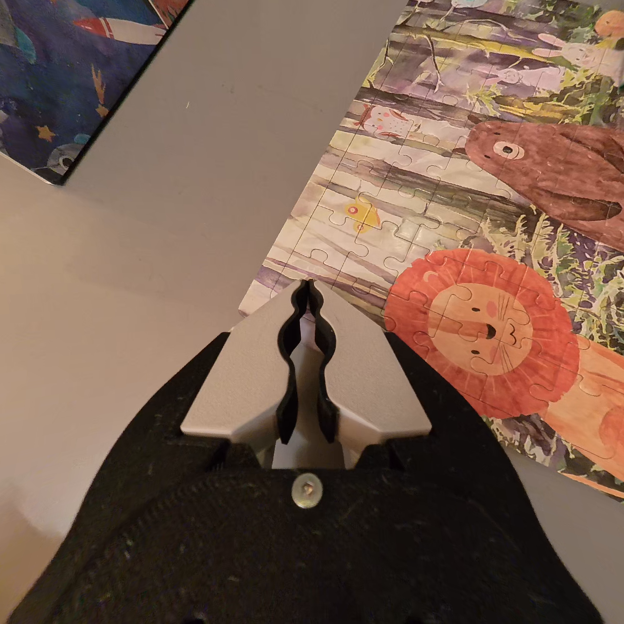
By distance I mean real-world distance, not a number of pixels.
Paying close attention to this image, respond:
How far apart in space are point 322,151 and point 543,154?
0.138m

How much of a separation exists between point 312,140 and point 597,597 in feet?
0.915

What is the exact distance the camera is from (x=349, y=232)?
161 mm

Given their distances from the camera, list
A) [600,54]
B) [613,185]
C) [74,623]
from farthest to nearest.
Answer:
[600,54], [613,185], [74,623]

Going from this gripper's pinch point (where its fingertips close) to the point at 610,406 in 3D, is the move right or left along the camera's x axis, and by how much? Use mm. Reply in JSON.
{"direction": "right", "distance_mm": 149}

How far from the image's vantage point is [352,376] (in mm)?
79

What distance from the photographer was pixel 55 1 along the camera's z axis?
0.154m

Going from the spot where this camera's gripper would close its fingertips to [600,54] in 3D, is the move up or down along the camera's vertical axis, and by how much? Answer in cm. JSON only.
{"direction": "up", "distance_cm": 15.8}

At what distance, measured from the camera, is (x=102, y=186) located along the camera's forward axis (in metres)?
0.180

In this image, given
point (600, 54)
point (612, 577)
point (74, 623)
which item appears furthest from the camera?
point (600, 54)

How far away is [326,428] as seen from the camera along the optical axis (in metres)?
0.079

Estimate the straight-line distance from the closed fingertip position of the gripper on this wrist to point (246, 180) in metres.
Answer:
0.087

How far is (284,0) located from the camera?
0.207 metres

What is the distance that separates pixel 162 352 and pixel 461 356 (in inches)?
6.59

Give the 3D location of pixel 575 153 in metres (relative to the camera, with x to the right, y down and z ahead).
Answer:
(0.163, -0.098, 0.162)

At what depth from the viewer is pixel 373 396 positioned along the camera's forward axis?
7.3 centimetres

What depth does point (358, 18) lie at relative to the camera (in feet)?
0.649

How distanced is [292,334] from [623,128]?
24.4 cm

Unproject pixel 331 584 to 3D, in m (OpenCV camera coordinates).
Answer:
(0.003, 0.041, 0.040)

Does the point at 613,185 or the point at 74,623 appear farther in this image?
the point at 613,185

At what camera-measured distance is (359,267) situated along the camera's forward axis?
0.510 feet

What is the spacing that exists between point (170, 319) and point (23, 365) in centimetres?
9.1

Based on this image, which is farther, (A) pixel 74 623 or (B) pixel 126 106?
(B) pixel 126 106

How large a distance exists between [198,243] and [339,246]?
3.52 inches

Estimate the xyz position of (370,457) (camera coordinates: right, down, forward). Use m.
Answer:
(0.013, 0.033, 0.059)

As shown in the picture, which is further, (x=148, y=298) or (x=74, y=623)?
(x=148, y=298)

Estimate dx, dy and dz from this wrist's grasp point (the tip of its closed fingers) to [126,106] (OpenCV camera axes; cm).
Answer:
(-13.7, -13.8, 4.1)
